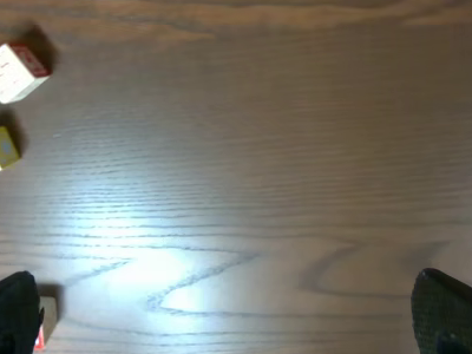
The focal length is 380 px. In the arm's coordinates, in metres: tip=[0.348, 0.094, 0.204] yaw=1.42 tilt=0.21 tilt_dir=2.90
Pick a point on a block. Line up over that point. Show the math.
Block: at (12, 72)
Going straight down, the gripper lands at: (215, 144)
Offset right in the picture ~ -0.140 m
Offset up in the picture ~ 0.056 m
Picture right, in the arm's axes = (cos(yaw), sin(yaw)) = (cos(1.42), sin(1.42)) = (0.150, 0.989)
Picture up, in the arm's axes = (-sin(yaw), cos(yaw)) = (-0.989, 0.150)
Move = offset right * picture right + offset up * picture up = -0.140 * (0.150, 0.989) + 0.056 * (-0.989, 0.150) = (-0.076, -0.130) m
Target = tip + move = (0.348, 0.094) + (-0.076, -0.130) = (0.272, -0.036) m
Distance to move = sqrt((-0.076)**2 + (-0.130)**2) = 0.151 m
Lined up already (within 0.02 m)? 0.151 >= 0.02, so no
